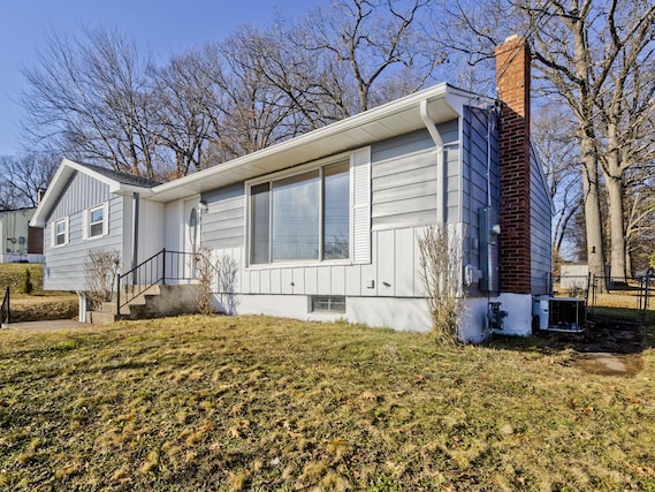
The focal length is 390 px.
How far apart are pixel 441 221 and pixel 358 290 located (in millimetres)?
1716

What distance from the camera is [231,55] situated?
18735mm

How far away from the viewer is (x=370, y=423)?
270 centimetres

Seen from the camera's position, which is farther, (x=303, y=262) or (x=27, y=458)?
(x=303, y=262)

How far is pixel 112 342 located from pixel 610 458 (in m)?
4.93

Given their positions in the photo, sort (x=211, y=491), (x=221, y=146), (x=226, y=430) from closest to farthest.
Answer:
(x=211, y=491)
(x=226, y=430)
(x=221, y=146)

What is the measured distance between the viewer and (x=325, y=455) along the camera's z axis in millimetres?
2307

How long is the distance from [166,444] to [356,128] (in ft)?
15.2

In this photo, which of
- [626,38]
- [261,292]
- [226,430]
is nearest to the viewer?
[226,430]

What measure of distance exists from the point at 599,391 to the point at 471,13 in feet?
36.6

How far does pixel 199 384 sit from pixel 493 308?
4.52 meters

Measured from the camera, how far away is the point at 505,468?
2.18 m

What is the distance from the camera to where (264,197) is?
25.6ft

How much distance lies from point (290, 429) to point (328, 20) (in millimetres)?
17631

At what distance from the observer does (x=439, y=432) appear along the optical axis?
2.57 metres

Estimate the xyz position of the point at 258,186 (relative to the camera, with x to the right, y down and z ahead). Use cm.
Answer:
(-138, -120, 792)

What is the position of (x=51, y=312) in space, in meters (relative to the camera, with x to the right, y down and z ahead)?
(-7.70, 1.86, 11.09)

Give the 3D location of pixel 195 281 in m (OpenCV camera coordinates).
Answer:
(-3.02, 0.82, 9.06)

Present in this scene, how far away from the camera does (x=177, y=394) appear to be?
10.3 ft

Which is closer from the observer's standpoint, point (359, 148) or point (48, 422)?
point (48, 422)

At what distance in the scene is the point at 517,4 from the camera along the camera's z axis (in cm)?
731

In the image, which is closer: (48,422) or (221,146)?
(48,422)

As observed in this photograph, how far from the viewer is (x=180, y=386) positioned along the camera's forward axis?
3318mm
